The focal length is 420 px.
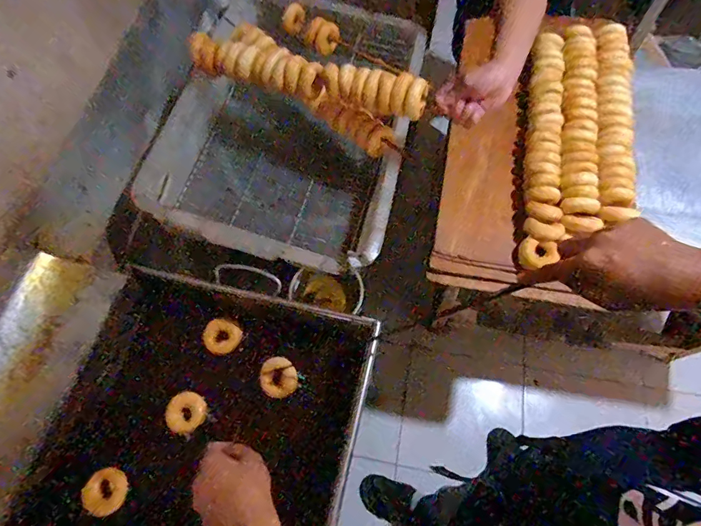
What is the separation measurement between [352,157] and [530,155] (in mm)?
354

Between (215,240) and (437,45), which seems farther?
(437,45)

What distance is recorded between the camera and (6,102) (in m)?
0.677

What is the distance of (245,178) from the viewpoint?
0.936m

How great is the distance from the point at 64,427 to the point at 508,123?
3.353 ft

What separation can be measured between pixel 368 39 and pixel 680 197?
2.501 feet

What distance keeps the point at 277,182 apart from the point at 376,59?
40.2cm

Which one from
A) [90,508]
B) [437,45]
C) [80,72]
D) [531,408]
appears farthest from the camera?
[531,408]

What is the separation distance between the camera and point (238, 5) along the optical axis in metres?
1.066

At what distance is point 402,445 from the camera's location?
1336 millimetres

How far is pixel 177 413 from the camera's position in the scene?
0.741 m

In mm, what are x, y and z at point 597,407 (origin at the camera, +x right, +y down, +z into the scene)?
(779, 456, 1333)

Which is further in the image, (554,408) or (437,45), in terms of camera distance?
(554,408)

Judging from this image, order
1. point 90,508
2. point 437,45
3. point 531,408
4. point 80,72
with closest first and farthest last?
point 90,508, point 80,72, point 437,45, point 531,408

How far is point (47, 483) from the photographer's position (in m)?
0.658

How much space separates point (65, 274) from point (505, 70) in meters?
1.025

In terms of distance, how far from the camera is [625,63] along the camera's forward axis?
3.034 ft

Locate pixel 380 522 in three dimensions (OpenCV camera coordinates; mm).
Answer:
(87, 757, 1232)

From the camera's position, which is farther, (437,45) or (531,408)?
(531,408)

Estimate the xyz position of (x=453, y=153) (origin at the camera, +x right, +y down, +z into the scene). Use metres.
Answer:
(0.225, -0.237, 0.920)

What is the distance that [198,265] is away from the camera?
2.556 ft

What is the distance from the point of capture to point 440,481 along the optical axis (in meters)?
1.304

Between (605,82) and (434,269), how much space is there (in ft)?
1.815
